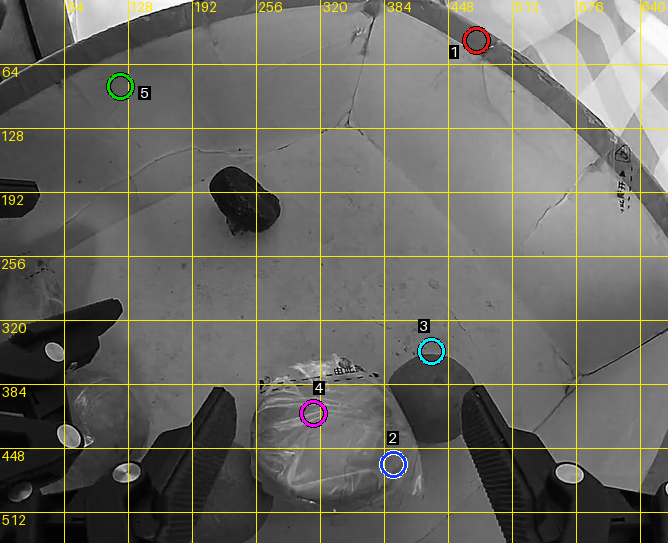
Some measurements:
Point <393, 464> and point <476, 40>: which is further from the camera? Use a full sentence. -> Of point <393, 464> and point <476, 40>, the one sitting further away is point <476, 40>.
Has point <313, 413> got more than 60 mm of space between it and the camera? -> yes
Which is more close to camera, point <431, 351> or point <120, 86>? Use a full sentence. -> The nearer to the camera, of point <431, 351> and point <120, 86>, is point <120, 86>.
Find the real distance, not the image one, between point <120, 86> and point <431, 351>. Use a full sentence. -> The distance separating point <120, 86> and point <431, 351> is roughly 214 mm.
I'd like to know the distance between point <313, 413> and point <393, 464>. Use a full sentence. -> The distance of point <313, 413> from point <393, 464> is about 34 mm.
